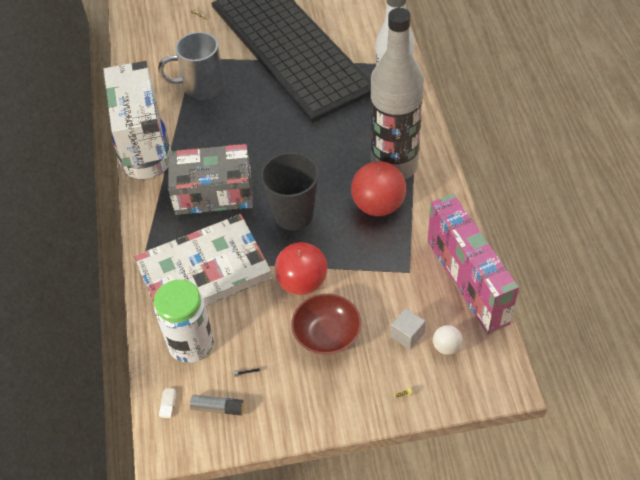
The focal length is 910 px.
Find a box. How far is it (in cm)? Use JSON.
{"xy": [210, 179], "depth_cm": 137.8}
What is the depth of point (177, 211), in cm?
141.6
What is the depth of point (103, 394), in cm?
210.6
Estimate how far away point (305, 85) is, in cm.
155.3
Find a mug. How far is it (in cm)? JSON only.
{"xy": [199, 72], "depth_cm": 151.6}
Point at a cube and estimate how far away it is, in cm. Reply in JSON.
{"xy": [408, 328], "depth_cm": 124.6}
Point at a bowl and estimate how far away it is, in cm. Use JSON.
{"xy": [326, 324], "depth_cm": 129.1}
